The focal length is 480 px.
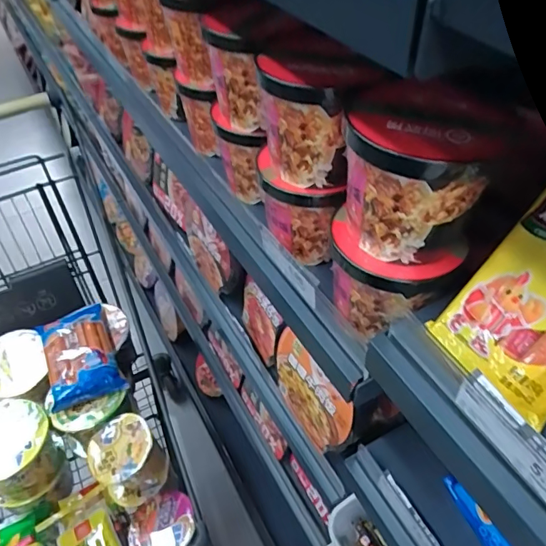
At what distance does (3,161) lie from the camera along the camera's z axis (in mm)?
809

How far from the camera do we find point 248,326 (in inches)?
31.30

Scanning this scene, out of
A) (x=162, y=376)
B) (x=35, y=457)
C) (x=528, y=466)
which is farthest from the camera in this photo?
(x=162, y=376)

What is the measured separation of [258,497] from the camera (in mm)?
1131

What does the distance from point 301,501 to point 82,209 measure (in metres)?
0.71

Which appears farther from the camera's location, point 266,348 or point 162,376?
point 162,376

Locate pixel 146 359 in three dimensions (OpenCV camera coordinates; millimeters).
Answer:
(-296, 203, 1111)

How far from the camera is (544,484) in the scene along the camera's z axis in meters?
0.26

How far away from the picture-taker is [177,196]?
3.202 ft

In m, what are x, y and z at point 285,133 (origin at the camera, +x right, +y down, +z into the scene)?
(0.010, -0.116, 0.396)

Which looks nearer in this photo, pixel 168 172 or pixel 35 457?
pixel 35 457

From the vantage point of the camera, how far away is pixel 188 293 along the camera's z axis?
1150mm

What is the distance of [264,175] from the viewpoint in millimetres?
451

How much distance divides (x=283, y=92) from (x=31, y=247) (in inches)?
28.27

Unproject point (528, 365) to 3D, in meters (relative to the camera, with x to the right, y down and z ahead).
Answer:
(0.156, 0.056, 0.291)

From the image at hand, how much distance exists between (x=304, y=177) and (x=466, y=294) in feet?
0.56

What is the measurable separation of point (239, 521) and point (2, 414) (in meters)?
0.86

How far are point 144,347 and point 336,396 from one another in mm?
673

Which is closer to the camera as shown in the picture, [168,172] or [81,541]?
[81,541]

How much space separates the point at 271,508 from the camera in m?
1.07

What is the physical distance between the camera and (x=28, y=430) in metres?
0.75

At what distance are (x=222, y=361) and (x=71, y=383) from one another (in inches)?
15.48

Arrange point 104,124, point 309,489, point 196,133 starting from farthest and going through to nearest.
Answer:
point 104,124 > point 309,489 > point 196,133
